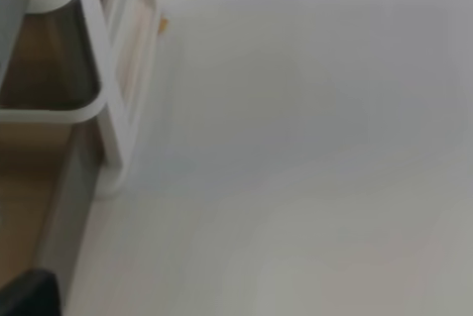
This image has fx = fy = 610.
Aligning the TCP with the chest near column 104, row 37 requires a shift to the left.
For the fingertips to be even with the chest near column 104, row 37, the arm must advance 27.8 centimeters.
